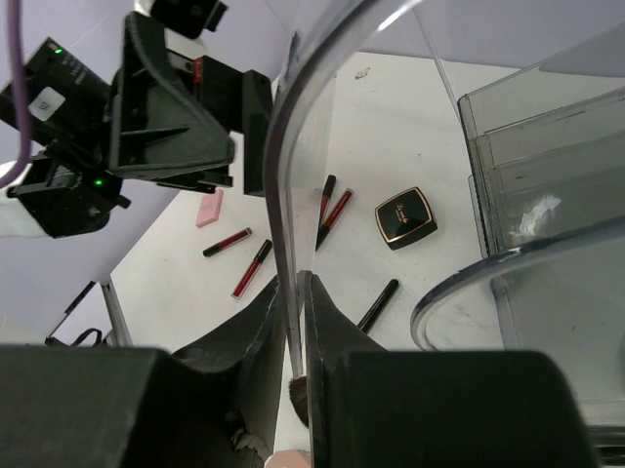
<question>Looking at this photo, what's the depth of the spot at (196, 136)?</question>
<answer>0.206 m</answer>
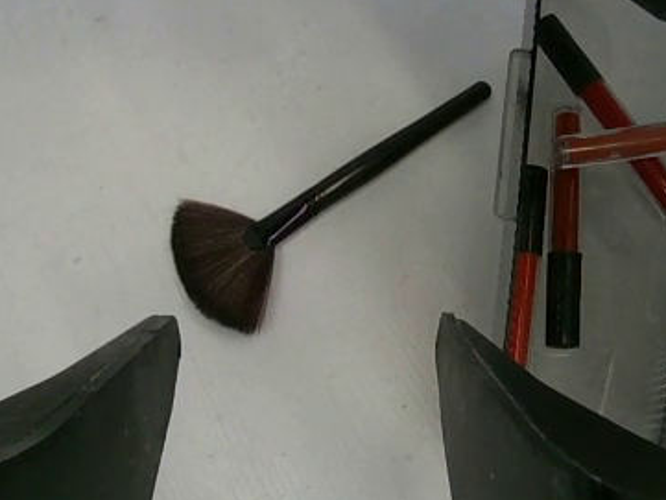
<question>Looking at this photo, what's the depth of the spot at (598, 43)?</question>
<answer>0.387 m</answer>
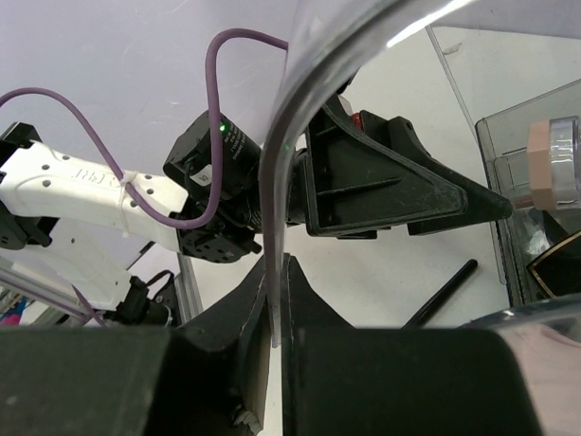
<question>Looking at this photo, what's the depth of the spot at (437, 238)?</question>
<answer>0.460 m</answer>
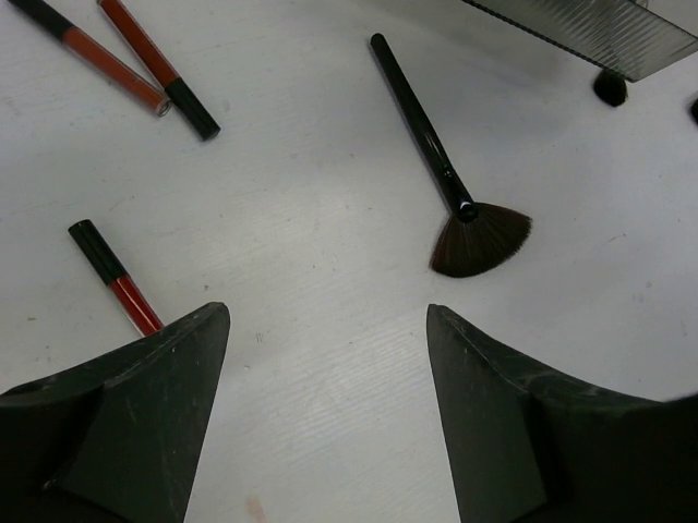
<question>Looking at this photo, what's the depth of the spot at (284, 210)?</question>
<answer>0.281 m</answer>
